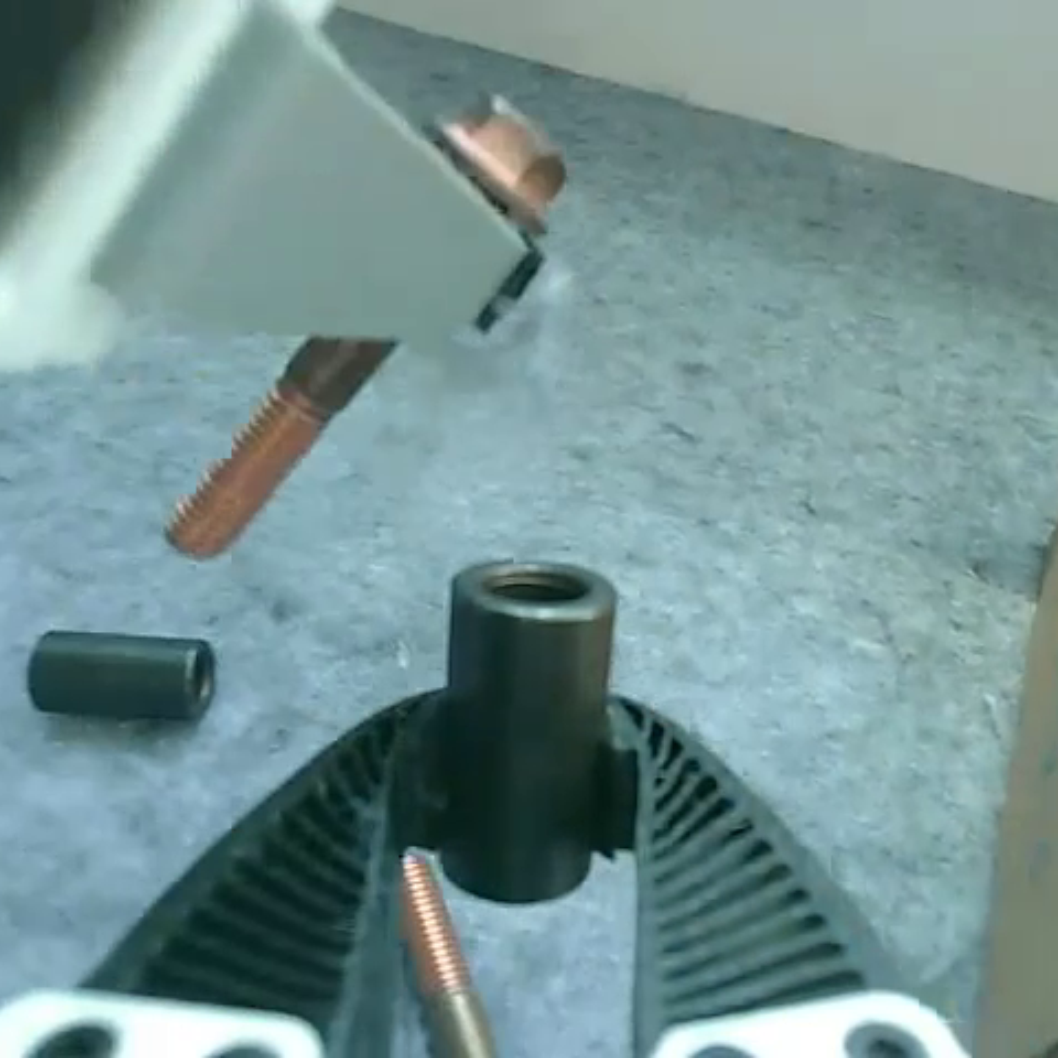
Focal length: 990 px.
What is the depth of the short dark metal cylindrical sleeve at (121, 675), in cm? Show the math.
Actual size ≈ 1.7 cm
Edges: (118, 717), (124, 636)
Size in the image = √((124 - 118)² + (717 - 636)²) = 81 px
Distance = focal length · actual size / size in the image = 990 · 1.7 / 81 = 20.8 cm
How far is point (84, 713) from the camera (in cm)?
21.5
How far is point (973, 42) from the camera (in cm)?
38.1
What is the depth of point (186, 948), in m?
0.078
